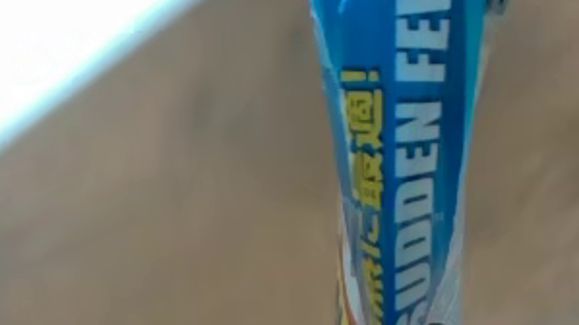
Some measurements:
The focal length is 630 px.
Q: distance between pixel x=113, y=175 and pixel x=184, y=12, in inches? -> 5.3
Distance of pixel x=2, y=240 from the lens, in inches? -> 20.6
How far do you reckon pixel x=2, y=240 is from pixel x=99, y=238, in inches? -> 3.6
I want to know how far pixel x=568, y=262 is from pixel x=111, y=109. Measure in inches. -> 13.8
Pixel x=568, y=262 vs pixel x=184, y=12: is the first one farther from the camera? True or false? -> False.
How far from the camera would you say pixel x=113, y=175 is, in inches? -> 19.4
